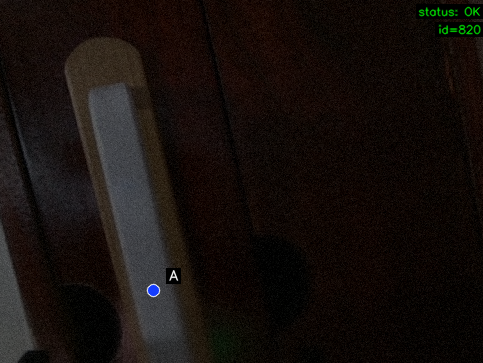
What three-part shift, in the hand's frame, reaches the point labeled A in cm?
Estimate: 0.4 centimeters to the left, 2.0 centimeters up and 0.7 centimeters back.
